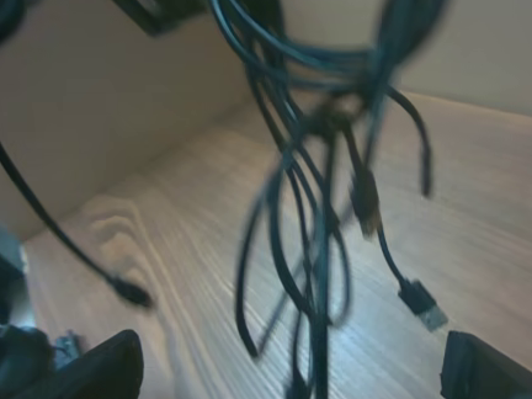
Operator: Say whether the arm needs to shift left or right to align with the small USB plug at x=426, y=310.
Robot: right
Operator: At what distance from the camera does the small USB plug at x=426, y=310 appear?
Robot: 0.447 m
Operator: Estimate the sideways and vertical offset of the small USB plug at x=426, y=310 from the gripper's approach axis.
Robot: 0.142 m to the right / 0.223 m down
